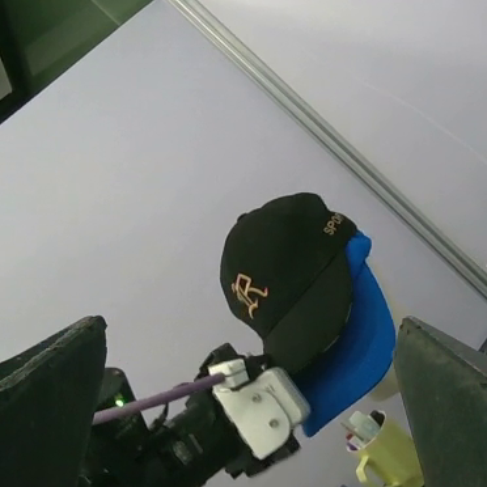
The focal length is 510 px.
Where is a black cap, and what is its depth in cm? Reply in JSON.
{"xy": [286, 276], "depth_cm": 52.0}
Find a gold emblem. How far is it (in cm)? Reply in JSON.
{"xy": [248, 295], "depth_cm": 54.0}
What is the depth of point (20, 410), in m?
0.096
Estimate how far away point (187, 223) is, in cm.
94.2
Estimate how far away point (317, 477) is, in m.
0.866
